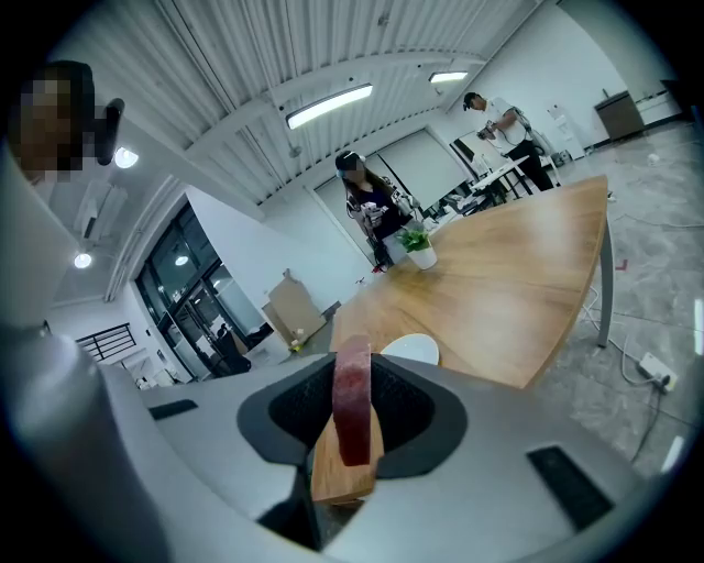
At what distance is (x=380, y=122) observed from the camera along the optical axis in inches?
103.33

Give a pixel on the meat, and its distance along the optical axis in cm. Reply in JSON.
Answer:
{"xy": [353, 401], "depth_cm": 8.0}

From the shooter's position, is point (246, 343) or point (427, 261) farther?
point (246, 343)

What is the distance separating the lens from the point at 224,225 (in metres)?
2.892

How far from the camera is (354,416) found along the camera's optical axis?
0.079 metres

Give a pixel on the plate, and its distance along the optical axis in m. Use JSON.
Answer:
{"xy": [409, 348], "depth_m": 0.319}

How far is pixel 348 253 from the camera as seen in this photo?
313.2cm

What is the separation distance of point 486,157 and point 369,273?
3.478m

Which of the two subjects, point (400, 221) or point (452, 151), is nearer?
point (400, 221)

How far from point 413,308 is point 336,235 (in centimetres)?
283.2

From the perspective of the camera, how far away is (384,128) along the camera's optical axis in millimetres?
2879

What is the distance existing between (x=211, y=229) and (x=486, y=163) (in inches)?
232.62

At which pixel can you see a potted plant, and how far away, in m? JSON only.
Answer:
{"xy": [416, 250], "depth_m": 0.595}

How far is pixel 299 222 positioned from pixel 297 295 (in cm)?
139.9

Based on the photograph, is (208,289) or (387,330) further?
(208,289)

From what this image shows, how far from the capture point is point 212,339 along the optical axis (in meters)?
3.250

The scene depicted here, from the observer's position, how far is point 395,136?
2.927 metres

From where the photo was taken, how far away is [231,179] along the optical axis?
73.00 inches

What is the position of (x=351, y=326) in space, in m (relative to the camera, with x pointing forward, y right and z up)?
(0.660, -0.015, -0.201)

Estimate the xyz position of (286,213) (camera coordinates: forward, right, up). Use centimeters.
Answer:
(300.6, -134.4, 123.2)
